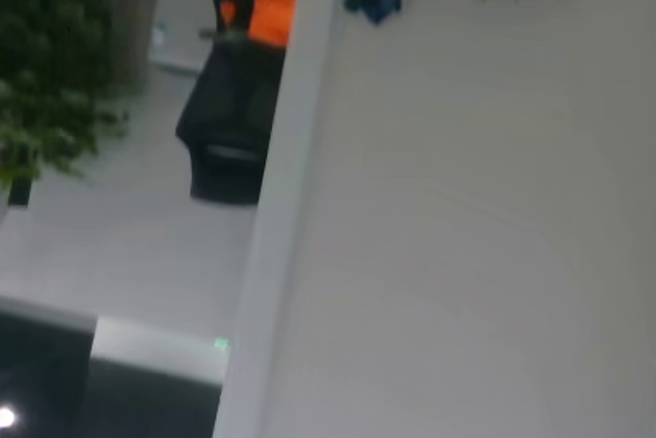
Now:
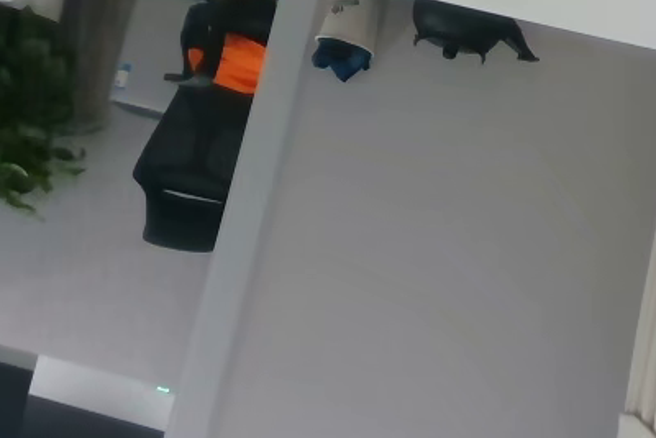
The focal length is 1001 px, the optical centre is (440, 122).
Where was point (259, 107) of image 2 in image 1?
[293, 58]
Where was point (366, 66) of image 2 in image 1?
[398, 7]
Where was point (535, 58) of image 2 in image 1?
out of view
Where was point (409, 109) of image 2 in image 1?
[444, 48]
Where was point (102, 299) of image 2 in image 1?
[155, 257]
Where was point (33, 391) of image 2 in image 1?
[95, 352]
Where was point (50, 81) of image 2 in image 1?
[87, 45]
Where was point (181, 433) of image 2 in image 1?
[238, 384]
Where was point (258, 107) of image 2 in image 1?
[292, 58]
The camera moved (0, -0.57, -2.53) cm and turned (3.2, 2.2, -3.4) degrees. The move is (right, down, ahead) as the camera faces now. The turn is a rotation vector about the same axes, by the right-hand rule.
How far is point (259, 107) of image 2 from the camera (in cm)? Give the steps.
Match in image 1: (293, 58)
Lens distortion: small
With the camera's turn undone = (293, 58) rotated by (-3.2, -2.2, 3.4) degrees = (256, 104)
Parallax in x = 256 - 259 = -3 px, too small to triangulate
Depth by eye: about 135.3 cm
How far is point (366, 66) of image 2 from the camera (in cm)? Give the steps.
Match in image 1: (398, 7)
Lens distortion: small
With the camera's turn undone = (398, 7) rotated by (-3.2, -2.2, 3.4) degrees = (365, 60)
Parallax in y = 60 - 66 = -6 px, too small to triangulate
Depth by eye: about 133.5 cm
